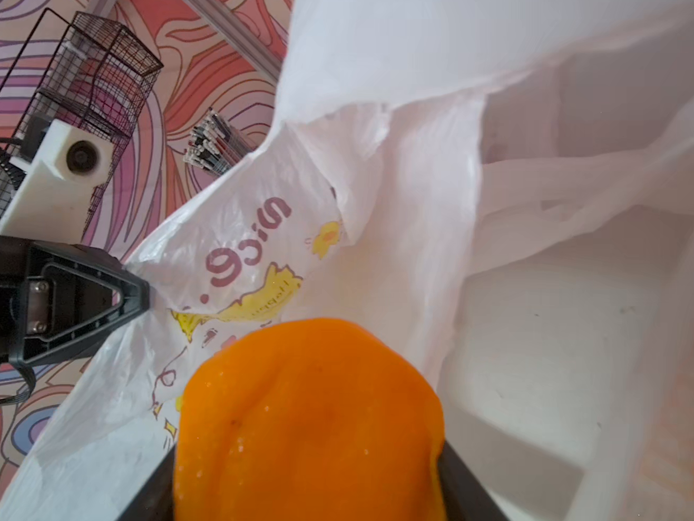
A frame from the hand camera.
Find the distance between the point at (576,301) and the camera. 29.8 cm.
Which one is closer up, the point at (234,42) or the point at (261,221)? The point at (261,221).
Now find how far the point at (92,58) is from the point at (576,301). 73.4 cm.
the depth at the point at (5,29)? 47.6 cm.
Estimate depth: the point at (163,281). 18.7 cm.
